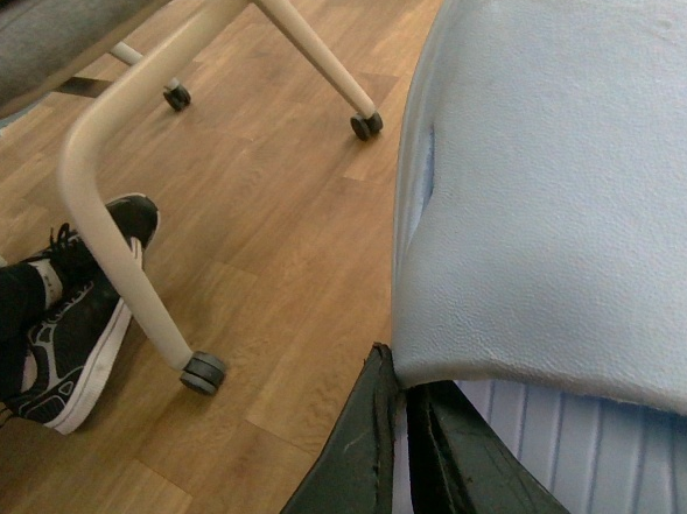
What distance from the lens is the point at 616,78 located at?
79mm

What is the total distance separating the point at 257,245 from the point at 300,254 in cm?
8.2

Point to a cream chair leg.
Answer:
(88,195)

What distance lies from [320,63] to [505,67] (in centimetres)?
59.6

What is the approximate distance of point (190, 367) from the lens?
1.952 ft

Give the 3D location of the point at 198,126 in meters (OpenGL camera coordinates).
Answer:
(-0.305, 0.276, -0.990)

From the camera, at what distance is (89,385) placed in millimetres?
577

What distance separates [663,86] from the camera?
0.245ft

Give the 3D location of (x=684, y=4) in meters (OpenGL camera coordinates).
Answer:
(0.061, 0.045, -0.081)

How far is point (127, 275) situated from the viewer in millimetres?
508

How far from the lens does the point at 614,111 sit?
7.6 centimetres

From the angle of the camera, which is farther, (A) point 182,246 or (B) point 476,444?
(A) point 182,246

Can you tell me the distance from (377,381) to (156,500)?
1.945ft

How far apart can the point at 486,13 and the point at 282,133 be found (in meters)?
0.835

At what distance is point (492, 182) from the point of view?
0.079 m

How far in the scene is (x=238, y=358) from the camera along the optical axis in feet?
2.072

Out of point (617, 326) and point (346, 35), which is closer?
point (617, 326)

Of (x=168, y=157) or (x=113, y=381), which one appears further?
(x=168, y=157)
